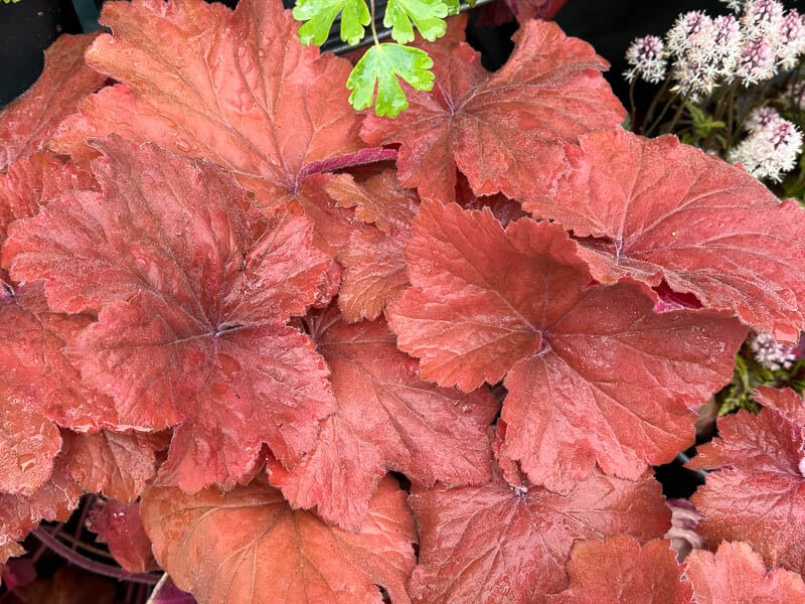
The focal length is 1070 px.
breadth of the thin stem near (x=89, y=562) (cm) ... 0.4
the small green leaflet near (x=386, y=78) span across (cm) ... 2.7
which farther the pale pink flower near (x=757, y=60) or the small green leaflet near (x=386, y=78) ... pale pink flower
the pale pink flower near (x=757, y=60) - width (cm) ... 1.9
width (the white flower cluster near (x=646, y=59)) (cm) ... 1.8
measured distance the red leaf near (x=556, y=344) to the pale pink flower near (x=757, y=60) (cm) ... 14.9
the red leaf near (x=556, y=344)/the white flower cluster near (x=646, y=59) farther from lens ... white flower cluster
